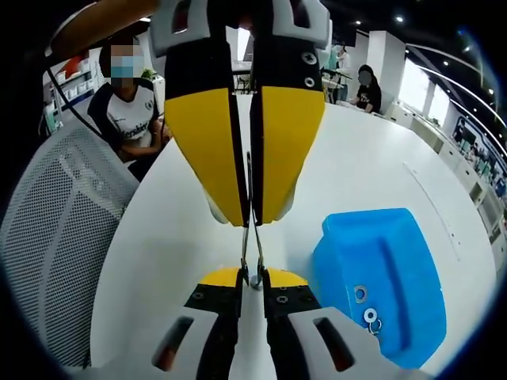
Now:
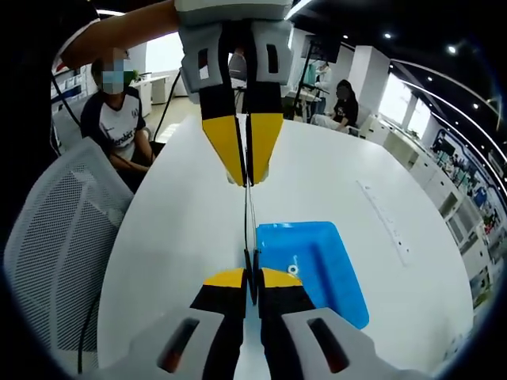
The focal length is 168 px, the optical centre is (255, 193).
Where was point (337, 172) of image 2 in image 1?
[383, 154]
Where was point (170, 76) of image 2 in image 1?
hidden
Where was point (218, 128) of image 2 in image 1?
moved
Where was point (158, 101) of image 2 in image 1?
hidden
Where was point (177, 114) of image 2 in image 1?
hidden
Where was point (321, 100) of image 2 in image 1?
[343, 87]
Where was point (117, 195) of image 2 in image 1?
[119, 184]
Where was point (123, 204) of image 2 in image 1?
[126, 194]
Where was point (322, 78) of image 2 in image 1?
[342, 65]
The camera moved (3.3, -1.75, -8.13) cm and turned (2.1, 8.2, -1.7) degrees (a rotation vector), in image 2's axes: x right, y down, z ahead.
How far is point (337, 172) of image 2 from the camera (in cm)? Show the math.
Same point in image 1: (383, 154)
Lens distortion: too large to triangulate
Depth by eye ~ 45.5 cm
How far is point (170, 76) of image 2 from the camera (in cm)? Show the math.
Same point in image 1: hidden, so can't triangulate
Depth by eye ~ 307.0 cm
